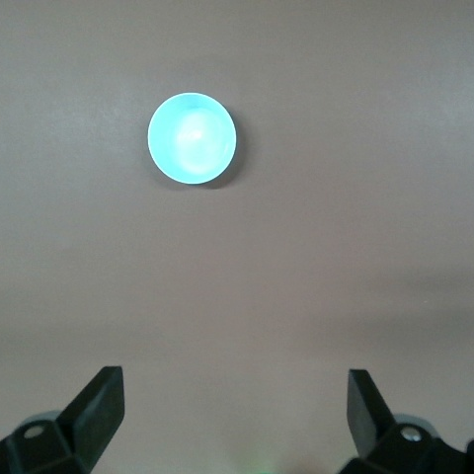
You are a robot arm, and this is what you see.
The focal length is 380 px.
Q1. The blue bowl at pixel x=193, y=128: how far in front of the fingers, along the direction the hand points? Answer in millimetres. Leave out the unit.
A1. 403

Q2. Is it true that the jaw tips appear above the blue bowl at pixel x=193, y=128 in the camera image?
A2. no

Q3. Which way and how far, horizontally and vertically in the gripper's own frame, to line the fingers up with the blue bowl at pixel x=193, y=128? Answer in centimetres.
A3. 8.7 left; 17.1 up

